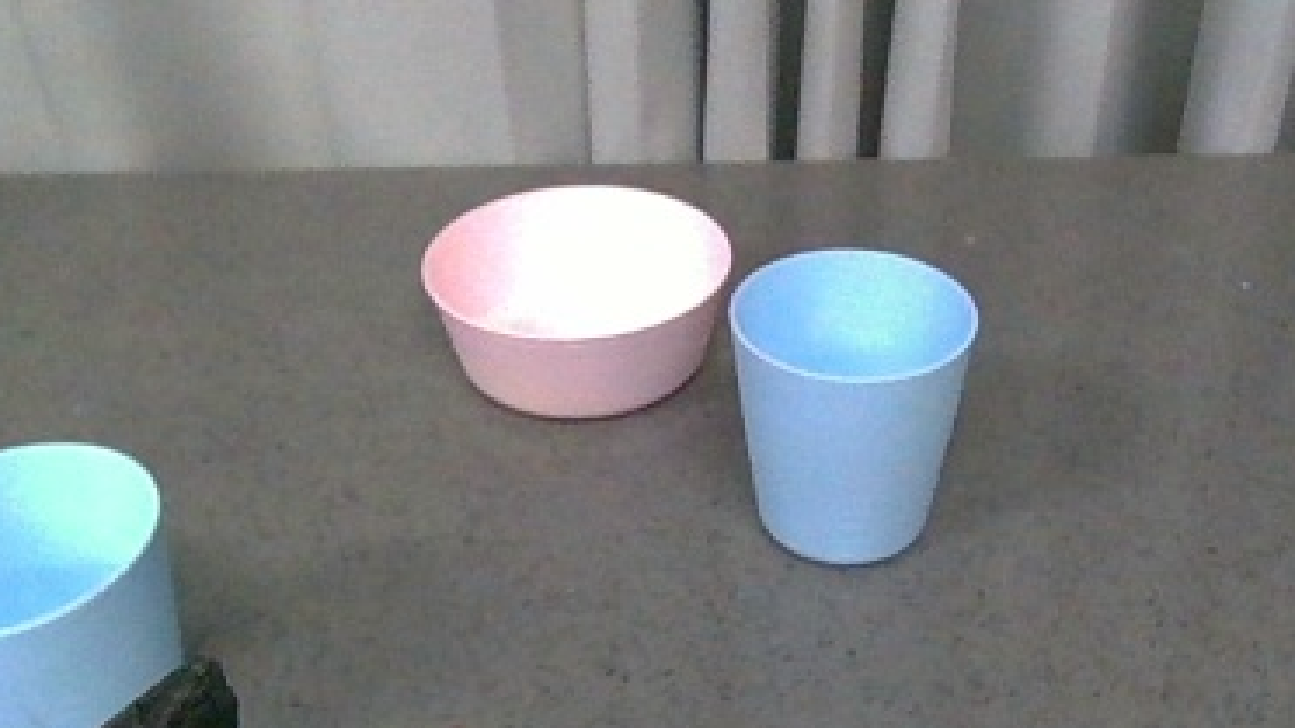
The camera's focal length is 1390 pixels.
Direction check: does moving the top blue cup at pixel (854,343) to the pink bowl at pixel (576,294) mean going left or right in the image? Left
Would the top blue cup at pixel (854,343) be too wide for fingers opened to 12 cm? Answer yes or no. No
